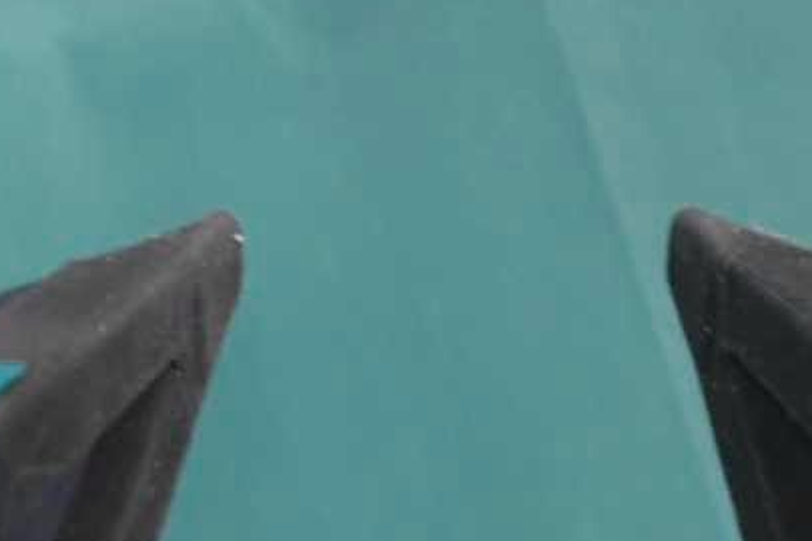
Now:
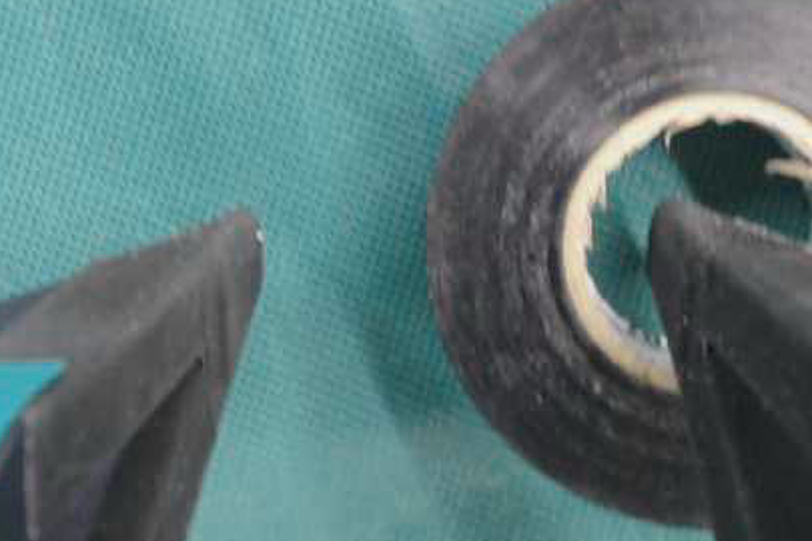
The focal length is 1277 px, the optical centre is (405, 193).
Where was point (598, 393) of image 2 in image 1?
out of view
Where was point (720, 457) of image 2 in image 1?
on the gripper
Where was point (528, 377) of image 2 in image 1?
out of view
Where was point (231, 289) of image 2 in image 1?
moved
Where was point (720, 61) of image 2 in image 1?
out of view
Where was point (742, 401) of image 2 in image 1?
on the gripper
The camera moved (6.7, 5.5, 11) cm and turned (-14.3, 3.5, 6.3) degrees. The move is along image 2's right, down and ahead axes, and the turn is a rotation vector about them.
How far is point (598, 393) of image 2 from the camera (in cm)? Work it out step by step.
Match in image 1: out of view, so can't triangulate
Depth ≈ 15.5 cm
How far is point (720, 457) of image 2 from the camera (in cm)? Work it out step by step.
Match in image 1: it moves with the camera, so can't triangulate
Depth ≈ 13.5 cm
